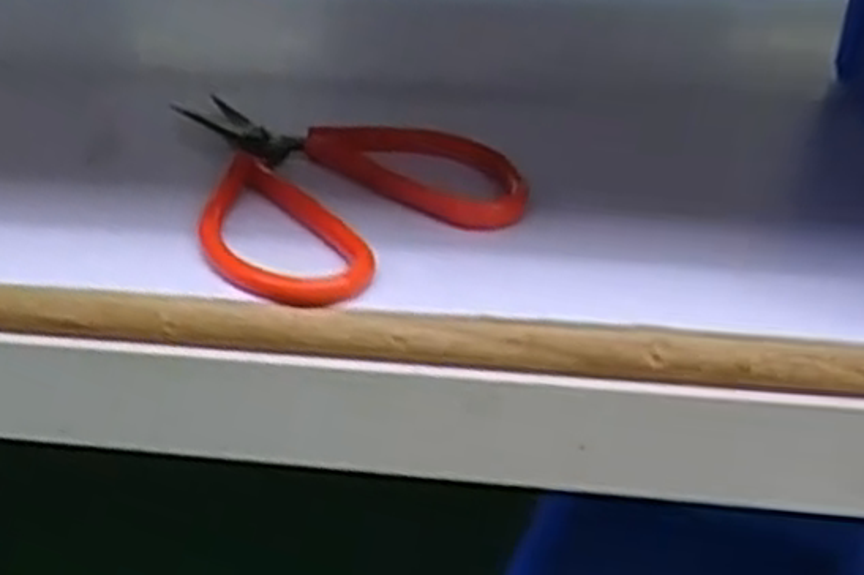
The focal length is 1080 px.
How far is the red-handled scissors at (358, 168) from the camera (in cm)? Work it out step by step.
Edge pixels: (176, 112), (515, 166)
Real span across the view ≈ 10.8 cm
Span in the image = √((515 − 176)² + (166 − 112)²) = 343 px
Distance = focal length × real span / span in the image = 1080 × 10.8 / 343 = 34.0 cm
